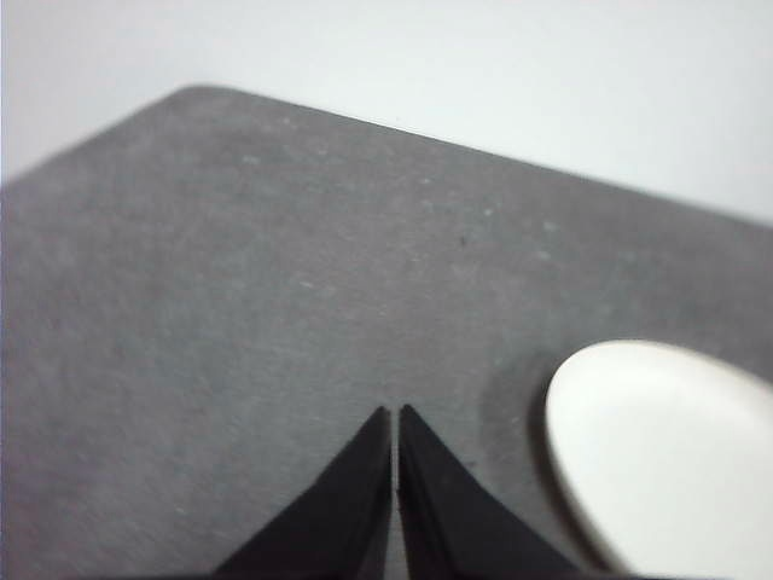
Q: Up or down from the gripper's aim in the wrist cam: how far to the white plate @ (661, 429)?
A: Down by 12.2 cm
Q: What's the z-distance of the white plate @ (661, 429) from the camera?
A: Around 32.9 cm
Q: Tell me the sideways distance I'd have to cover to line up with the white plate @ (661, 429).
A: Right by 15.8 cm
